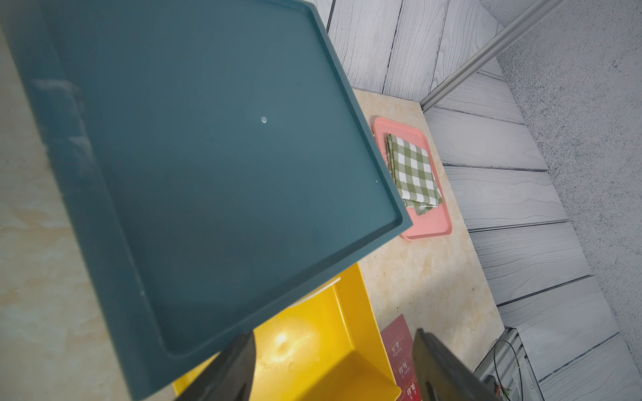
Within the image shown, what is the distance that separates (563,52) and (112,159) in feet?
2.761

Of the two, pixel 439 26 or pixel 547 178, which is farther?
pixel 547 178

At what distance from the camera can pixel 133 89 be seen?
0.109 meters

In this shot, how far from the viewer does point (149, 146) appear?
106 mm

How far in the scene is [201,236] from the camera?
0.350 ft

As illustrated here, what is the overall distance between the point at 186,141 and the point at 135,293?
0.231ft

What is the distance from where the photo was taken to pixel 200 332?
0.312 feet

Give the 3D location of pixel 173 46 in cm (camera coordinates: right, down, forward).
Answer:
(-8.7, -8.7, 12.7)

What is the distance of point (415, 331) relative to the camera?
456 millimetres

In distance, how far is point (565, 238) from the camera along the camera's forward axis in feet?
1.835

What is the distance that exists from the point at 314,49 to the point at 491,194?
696mm

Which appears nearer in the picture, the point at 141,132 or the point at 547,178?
the point at 141,132

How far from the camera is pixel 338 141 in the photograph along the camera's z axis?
0.579 ft

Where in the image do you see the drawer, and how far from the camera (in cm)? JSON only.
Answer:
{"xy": [312, 347], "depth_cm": 28.8}

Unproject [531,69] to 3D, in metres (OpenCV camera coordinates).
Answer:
(0.520, -0.338, 0.573)

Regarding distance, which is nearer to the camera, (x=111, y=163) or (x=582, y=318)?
(x=111, y=163)

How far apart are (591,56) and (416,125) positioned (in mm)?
369

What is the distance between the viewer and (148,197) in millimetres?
100
